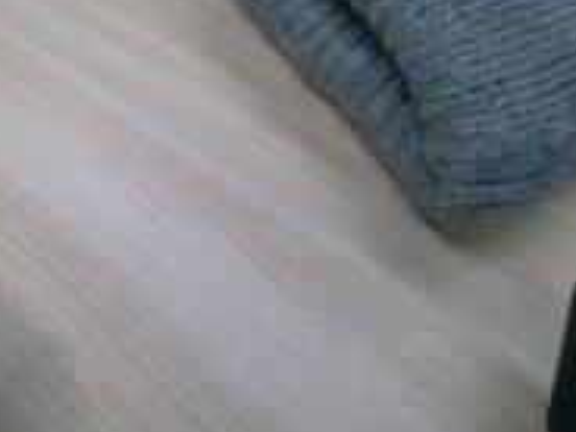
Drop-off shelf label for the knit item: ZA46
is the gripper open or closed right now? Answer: Can't tell, there's not enough of the gripper in view to say.
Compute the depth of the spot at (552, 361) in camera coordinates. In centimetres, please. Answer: 11.3 cm
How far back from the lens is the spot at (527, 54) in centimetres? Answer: 10.4 cm
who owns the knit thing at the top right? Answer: Can't tell from a photo.
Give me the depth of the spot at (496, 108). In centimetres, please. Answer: 10.3 cm
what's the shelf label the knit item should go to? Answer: It should go to the shelf labelled ZA46.
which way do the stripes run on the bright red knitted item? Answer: The knitted item isn't red, it's grey.
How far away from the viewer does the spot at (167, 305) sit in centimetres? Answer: 10.8 cm
